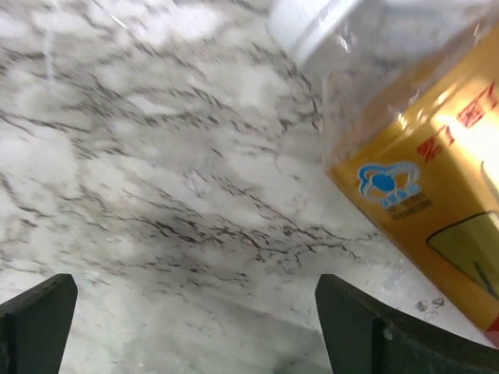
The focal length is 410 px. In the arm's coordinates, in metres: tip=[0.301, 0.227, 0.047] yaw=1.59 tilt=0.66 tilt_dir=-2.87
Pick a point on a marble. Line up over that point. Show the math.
Marble: pixel (76, 137)
Spot straight below the gripper: (210, 254)
Offset right in the image ≈ -0.058 m
Offset up in the image ≈ 0.050 m
Image right, in the arm's axes = (cos(yaw), sin(yaw)) = (cos(1.59), sin(1.59)) = (-0.019, 1.000)
Image up, in the arm's axes = (-sin(yaw), cos(yaw)) = (-1.000, -0.019)
Move = offset right × image right + offset up × image up = -0.058 × (-0.019, 1.000) + 0.050 × (-1.000, -0.019) = (-0.049, -0.059) m
New position = tip + move = (0.301, 0.227) + (-0.049, -0.059) = (0.252, 0.168) m
Distance to move = √((-0.049)² + (-0.059)²) = 0.077 m
Already lined up (within 0.02 m)? 0.077 ≥ 0.02, so no
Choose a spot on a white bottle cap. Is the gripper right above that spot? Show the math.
White bottle cap: pixel (302, 21)
Spot straight below the gripper: (210, 254)
Offset right in the image ≈ 0.035 m
Offset up in the image ≈ 0.081 m
Image right, in the arm's axes = (cos(yaw), sin(yaw)) = (cos(1.59), sin(1.59)) = (-0.019, 1.000)
Image up, in the arm's axes = (-sin(yaw), cos(yaw)) = (-1.000, -0.019)
Move = offset right × image right + offset up × image up = 0.035 × (-0.019, 1.000) + 0.081 × (-1.000, -0.019) = (-0.082, 0.033) m
New position = tip + move = (0.301, 0.227) + (-0.082, 0.033) = (0.219, 0.260) m
Distance to move = √((-0.082)² + 0.033²) = 0.088 m
Lined up (within 0.02 m)? 0.088 ≥ 0.02, so no
